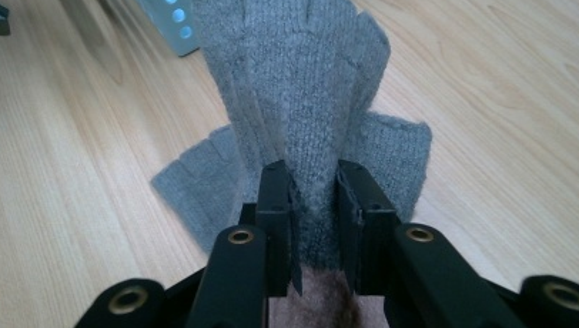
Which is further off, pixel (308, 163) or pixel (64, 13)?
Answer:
pixel (64, 13)
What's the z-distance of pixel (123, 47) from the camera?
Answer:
0.255 m
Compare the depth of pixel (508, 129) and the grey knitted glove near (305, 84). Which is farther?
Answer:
pixel (508, 129)
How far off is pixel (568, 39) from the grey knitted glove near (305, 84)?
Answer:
0.272 m
